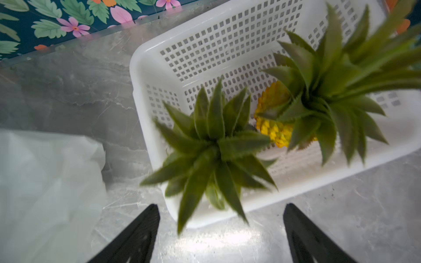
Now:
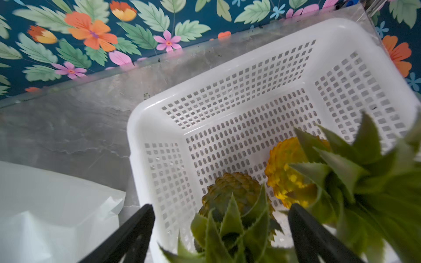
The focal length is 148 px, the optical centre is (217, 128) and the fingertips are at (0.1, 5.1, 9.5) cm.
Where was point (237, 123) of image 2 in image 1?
[232, 77]
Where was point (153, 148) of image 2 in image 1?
[153, 90]
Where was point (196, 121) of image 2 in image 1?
[194, 73]
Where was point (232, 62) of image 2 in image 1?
[225, 5]
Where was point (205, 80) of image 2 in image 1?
[200, 24]
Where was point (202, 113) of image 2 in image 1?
[198, 64]
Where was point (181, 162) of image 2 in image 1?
[179, 110]
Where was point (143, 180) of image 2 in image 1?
[145, 111]
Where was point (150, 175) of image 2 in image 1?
[150, 109]
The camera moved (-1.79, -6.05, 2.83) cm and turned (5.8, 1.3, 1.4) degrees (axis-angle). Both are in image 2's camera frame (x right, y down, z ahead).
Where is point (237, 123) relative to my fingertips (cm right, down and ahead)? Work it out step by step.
Same point in image 1: (232, 77)
Lens distortion: small, but non-square pixels can throw off triangulation
Estimated depth ~ 29.3 cm
Right of the camera ~ 4.1 cm
Down from the camera ~ -0.8 cm
From the fingertips = (right, down, depth) - fingertips = (4.1, -0.8, 29.3) - (0.1, 5.1, 9.5) = (4.0, -5.9, 19.8) cm
If I closed now, would that point be between the fingertips? no
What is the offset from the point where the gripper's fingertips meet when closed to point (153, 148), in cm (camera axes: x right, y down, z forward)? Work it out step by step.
Same point in image 1: (153, 90)
Lens distortion: small, but non-square pixels can throw off triangulation
Estimated depth ~ 22.2 cm
Right of the camera = (x - centre x) * depth / focal length = (153 - 217) * 22.2 / 148 = -9.6 cm
Down from the camera = (y - centre y) * depth / focal length = (148 - 128) * 22.2 / 148 = 3.0 cm
From the fingertips = (right, down, depth) - fingertips = (-9.6, 3.0, 22.2) - (0.1, 5.1, 9.5) = (-9.7, -2.1, 12.7) cm
If I closed now, would that point be between the fingertips? no
